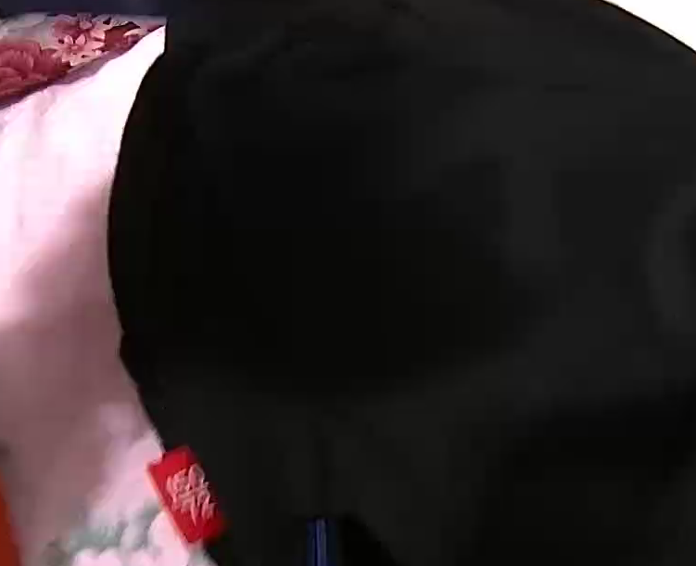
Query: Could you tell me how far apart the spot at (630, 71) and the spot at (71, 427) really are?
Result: ~23.7 cm
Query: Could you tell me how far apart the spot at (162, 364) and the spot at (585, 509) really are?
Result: ~12.3 cm
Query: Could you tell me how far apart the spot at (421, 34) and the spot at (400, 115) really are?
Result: ~4.2 cm
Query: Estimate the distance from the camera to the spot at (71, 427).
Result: ~16.8 cm
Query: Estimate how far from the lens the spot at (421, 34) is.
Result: ~19.6 cm
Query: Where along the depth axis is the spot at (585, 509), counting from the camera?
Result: ~12.0 cm
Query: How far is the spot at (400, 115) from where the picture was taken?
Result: ~18.0 cm
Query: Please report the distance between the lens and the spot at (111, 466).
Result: ~15.9 cm
